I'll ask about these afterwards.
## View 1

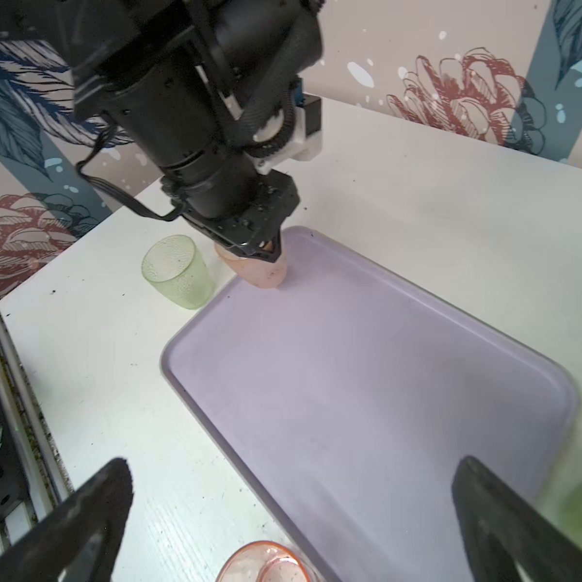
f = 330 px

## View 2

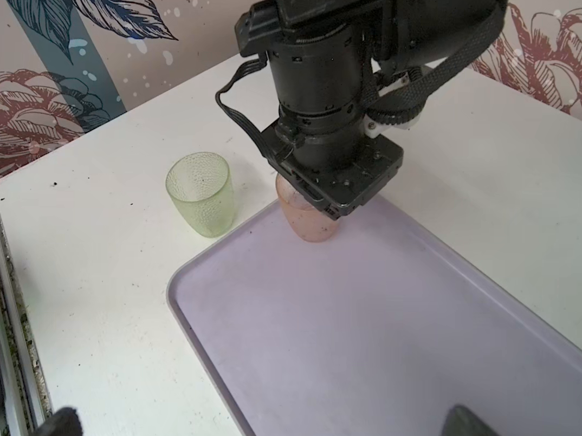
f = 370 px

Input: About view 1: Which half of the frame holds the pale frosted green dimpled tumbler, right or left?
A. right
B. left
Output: B
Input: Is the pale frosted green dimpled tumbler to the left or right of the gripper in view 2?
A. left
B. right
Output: A
